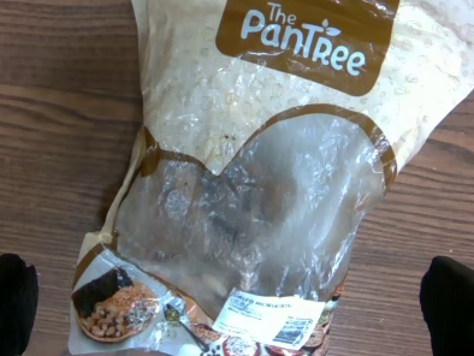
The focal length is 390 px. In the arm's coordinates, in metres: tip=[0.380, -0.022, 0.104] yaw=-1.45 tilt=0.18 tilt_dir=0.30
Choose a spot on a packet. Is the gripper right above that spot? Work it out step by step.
Packet: pixel (312, 39)
Where the gripper would land: (219, 166)
Offset right in the picture ≈ 0.038 m
Offset up in the picture ≈ 0.055 m
Picture right, in the arm's axes = (cos(yaw), sin(yaw)) = (cos(-1.45), sin(-1.45)) = (0.121, -0.993)
Picture up, in the arm's axes = (-sin(yaw), cos(yaw)) = (0.993, 0.121)
Move = offset right × picture right + offset up × picture up = 0.038 × (0.121, -0.993) + 0.055 × (0.993, 0.121) = (0.059, -0.031) m
New position = tip + move = (0.380, -0.022) + (0.059, -0.031) = (0.439, -0.053) m
Length of the move = √(0.059² + (-0.031)²) = 0.067 m
Lined up (within 0.02 m)? 0.067 ≥ 0.02, so no
